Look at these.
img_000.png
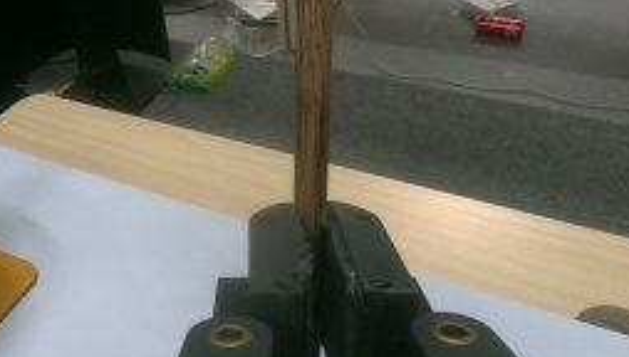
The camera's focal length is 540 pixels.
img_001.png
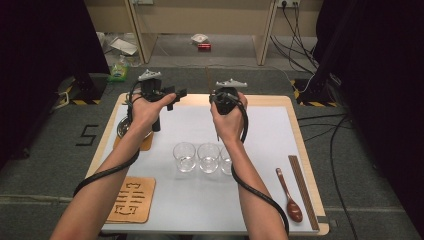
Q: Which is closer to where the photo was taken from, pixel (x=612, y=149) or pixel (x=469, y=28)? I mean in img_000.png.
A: Pixel (x=612, y=149)
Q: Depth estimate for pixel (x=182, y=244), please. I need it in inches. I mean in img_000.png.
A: 14.1 inches
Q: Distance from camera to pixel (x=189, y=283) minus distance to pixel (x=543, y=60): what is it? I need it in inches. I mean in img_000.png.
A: -56.0 inches
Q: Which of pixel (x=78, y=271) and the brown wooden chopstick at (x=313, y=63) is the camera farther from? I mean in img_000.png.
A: Pixel (x=78, y=271)
